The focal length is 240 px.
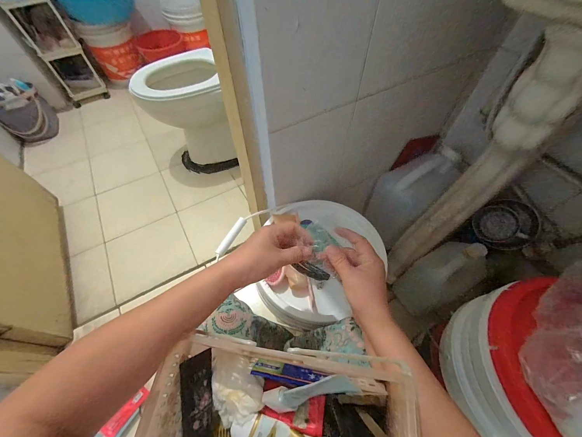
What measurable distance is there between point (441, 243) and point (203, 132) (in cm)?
110.0

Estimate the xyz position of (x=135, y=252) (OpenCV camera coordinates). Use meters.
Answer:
(-0.630, 0.140, 0.992)

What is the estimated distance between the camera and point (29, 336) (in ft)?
2.111

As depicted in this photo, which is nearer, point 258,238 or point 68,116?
point 258,238

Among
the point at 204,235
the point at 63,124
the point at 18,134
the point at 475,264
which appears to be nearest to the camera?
the point at 475,264

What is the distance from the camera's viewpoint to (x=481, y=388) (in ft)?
1.324

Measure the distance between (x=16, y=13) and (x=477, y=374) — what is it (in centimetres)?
225.5

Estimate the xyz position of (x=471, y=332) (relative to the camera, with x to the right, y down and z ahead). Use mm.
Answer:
(324, 204, 438)

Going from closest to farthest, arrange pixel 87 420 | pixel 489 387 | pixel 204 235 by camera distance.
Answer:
pixel 87 420 → pixel 489 387 → pixel 204 235

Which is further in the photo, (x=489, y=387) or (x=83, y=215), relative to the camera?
(x=83, y=215)

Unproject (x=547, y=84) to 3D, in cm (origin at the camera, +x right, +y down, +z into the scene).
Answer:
(37.1, -19.4, 35.4)

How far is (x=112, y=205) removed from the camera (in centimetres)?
112.1

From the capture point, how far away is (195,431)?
281 mm

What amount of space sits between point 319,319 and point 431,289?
16.92 inches

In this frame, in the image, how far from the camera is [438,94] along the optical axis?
680mm

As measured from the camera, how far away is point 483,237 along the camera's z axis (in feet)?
2.610

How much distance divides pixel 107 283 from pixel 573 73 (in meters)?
1.300

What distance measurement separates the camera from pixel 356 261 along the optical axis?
340 mm

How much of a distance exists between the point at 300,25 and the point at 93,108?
1785 mm

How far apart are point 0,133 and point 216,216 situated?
1267 millimetres

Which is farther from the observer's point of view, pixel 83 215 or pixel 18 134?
pixel 18 134

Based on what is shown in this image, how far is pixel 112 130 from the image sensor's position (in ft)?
4.547

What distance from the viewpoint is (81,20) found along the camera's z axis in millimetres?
1381
